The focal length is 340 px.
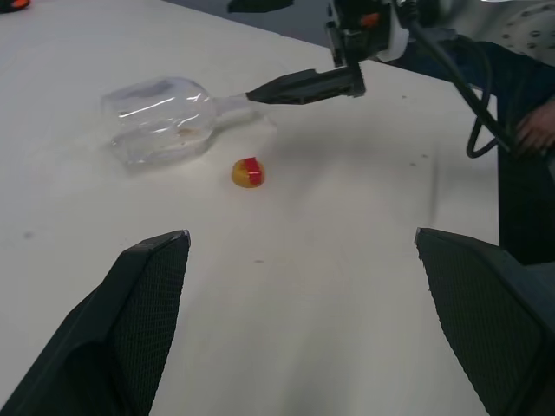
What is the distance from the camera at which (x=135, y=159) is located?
1.032 feet

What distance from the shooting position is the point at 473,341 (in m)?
0.07

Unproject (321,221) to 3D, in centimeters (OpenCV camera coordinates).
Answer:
(3.7, 1.0, 28.9)

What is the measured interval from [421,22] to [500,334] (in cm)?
24.2

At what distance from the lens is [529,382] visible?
6.0 centimetres

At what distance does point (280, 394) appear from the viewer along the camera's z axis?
0.585ft

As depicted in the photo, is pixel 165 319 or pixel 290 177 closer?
pixel 165 319

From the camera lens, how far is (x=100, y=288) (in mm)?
66

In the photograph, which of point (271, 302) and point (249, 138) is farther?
point (249, 138)

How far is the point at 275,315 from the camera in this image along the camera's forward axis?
0.22 meters

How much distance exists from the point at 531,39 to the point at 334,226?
20.9 cm

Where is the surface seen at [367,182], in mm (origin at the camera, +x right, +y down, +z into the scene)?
(89, -27, 338)

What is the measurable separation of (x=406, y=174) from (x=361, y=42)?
159mm

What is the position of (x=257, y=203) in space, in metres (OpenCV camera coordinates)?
(-0.017, -0.005, 0.296)

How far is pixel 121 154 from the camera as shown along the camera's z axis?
0.32m

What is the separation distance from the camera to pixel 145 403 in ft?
0.22

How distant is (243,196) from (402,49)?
0.17 m

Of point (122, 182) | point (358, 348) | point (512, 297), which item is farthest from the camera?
point (122, 182)

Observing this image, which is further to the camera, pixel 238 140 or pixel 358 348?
pixel 238 140

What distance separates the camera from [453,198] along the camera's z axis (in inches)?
13.29

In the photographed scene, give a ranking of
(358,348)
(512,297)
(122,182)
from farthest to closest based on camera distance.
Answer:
(122,182)
(358,348)
(512,297)

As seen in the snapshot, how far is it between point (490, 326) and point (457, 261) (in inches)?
0.68

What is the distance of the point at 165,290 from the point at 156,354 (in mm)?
14
